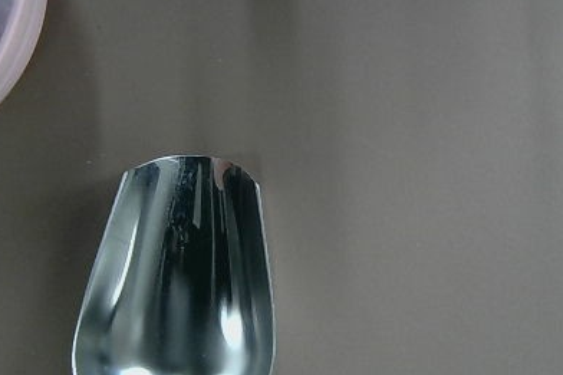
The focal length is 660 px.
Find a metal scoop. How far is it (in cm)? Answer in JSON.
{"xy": [174, 301], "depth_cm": 33.8}
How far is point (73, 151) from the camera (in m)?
0.36
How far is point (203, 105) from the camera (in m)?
0.37
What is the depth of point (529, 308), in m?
0.38
